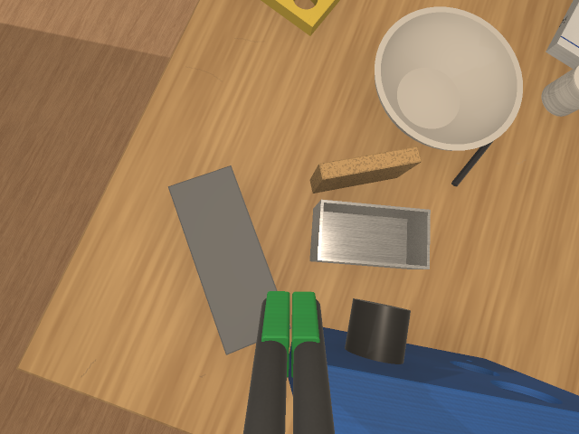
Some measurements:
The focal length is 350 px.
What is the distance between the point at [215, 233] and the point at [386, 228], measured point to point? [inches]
approximately 5 inches
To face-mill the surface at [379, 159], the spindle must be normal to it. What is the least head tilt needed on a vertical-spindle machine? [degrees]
approximately 0 deg
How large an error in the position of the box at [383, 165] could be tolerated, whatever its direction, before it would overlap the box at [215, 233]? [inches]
approximately 2 inches
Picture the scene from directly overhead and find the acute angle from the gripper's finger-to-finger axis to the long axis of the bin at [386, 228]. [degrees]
approximately 3 deg
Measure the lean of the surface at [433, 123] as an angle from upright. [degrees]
approximately 89 deg
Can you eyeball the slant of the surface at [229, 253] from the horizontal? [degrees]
approximately 0 deg
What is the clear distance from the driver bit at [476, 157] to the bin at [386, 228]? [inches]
approximately 2 inches
